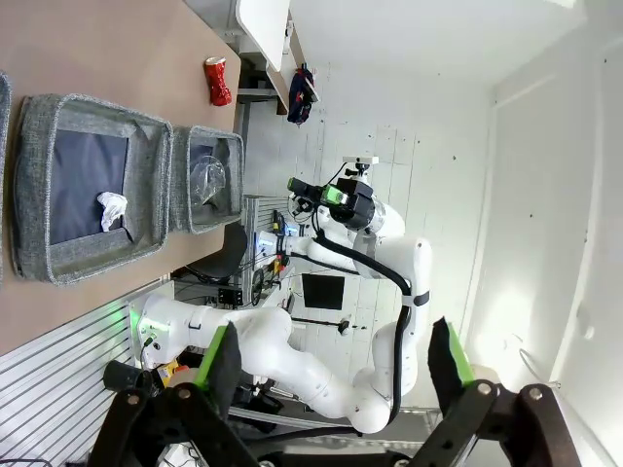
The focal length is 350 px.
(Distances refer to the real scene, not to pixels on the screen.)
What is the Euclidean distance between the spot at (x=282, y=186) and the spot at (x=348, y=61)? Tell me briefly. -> ~1.52 metres
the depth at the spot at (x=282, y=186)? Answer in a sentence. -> That's 3.78 metres.
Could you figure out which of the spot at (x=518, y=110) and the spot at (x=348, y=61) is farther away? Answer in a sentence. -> That would be the spot at (x=348, y=61).
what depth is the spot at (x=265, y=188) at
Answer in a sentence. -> That's 3.82 metres.
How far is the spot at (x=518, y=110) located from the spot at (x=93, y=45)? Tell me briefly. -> Best guess: 3.22 metres.
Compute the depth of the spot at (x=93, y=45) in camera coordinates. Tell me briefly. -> Approximately 0.39 metres.
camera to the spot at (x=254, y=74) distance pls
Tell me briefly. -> Estimated at 3.24 metres.
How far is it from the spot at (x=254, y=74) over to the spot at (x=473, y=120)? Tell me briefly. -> roughly 2.31 metres
